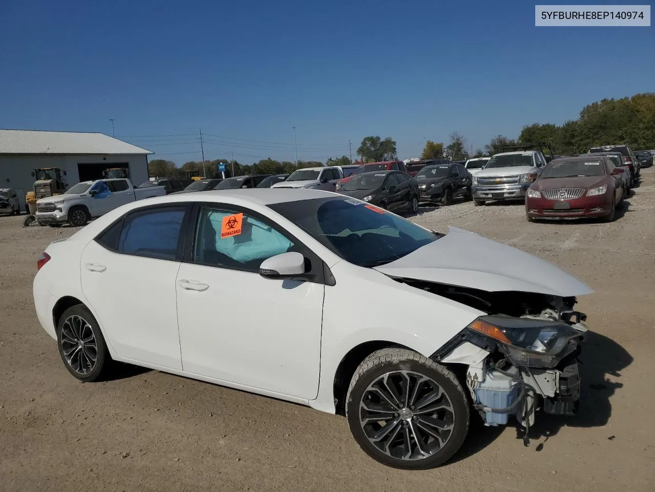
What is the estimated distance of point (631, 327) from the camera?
5000 mm

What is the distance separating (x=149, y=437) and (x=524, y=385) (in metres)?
2.51

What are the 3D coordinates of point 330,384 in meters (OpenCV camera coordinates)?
(0.02, 0.86, 3.13)

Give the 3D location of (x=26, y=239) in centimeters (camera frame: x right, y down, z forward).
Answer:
(-979, -23, 1644)

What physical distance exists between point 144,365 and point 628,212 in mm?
13444

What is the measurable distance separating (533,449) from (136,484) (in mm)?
2424

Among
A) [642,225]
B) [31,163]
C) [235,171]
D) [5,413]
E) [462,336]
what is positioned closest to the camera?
[462,336]

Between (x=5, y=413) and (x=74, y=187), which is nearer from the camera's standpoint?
(x=5, y=413)

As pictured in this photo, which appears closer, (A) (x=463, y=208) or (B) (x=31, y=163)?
(A) (x=463, y=208)

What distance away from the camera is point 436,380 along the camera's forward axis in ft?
9.38

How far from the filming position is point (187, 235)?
3789 mm

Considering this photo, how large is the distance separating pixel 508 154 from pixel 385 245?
53.2 feet

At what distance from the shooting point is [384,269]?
3.15 metres

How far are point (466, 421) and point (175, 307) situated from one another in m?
2.13

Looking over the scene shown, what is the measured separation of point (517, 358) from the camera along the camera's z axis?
2746 millimetres

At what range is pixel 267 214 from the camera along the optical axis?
3.53 meters

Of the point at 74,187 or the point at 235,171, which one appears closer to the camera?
the point at 74,187

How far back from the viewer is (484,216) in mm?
15156

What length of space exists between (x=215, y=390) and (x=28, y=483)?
146 centimetres

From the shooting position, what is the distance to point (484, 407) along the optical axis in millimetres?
2781

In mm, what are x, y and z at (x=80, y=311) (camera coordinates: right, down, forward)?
(-2106, 557, 4305)

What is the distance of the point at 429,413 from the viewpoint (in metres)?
2.94

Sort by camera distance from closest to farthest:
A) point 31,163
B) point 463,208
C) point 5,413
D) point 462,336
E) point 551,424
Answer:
point 462,336
point 551,424
point 5,413
point 463,208
point 31,163
